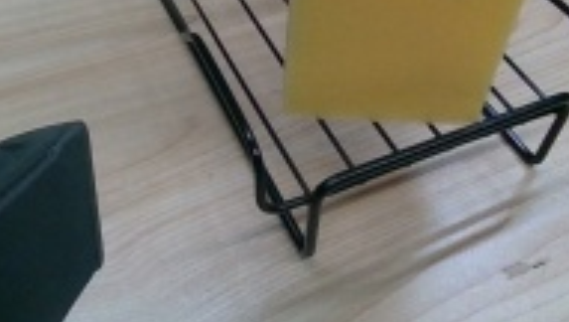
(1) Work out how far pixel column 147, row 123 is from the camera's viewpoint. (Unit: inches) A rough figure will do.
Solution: roughly 10 inches
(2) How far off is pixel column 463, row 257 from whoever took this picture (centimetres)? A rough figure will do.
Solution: roughly 24 centimetres
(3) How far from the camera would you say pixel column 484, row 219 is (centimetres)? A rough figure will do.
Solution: roughly 25 centimetres
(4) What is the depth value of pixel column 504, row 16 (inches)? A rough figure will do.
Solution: roughly 7 inches
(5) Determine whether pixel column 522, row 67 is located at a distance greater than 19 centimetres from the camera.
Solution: yep
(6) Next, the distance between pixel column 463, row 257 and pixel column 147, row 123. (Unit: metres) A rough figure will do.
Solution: roughly 0.13 metres
